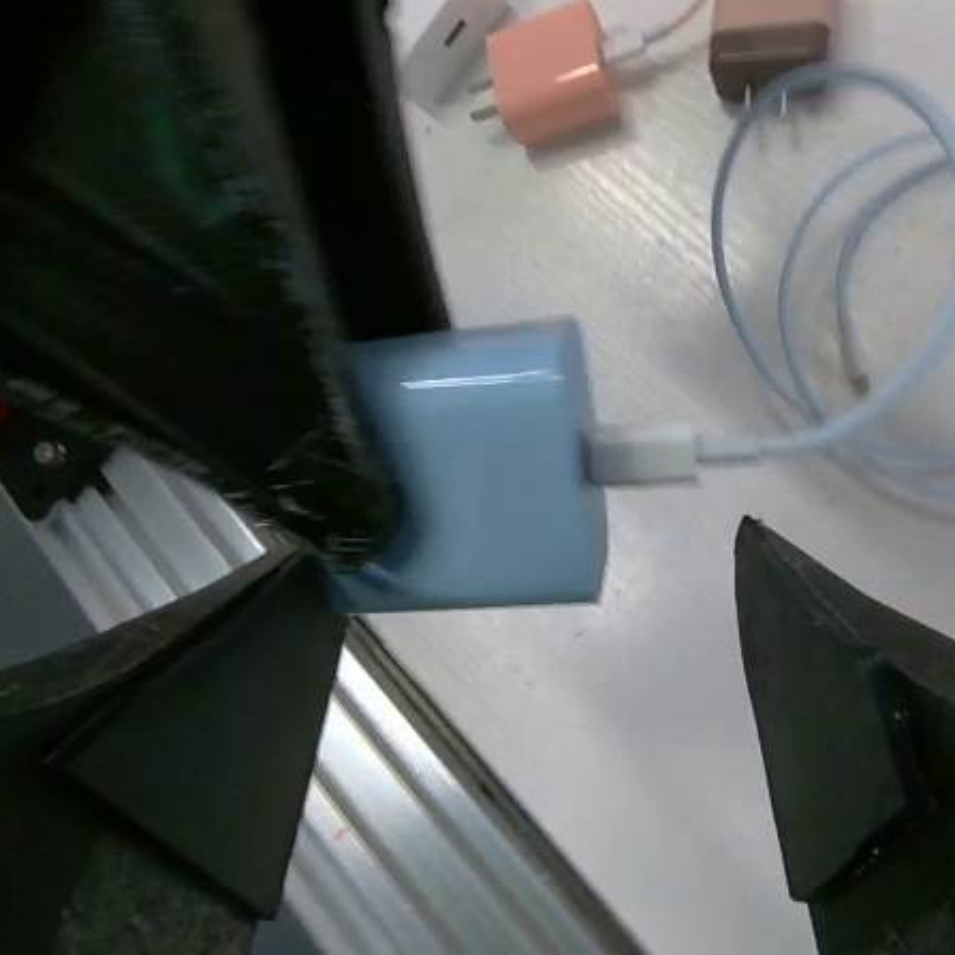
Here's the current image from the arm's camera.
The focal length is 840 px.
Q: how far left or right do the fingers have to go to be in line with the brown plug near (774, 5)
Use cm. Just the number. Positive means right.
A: 7.4
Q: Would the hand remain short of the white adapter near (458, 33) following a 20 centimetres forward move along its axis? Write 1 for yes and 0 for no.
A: 1
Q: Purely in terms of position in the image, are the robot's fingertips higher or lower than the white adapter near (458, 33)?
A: lower
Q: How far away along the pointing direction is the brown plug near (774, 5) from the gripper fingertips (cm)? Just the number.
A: 21.8
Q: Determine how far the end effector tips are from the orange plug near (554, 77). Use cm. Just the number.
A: 22.3
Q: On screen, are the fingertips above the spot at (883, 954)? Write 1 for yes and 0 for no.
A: 1
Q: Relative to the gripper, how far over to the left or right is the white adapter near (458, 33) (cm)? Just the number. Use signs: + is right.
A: -4.3
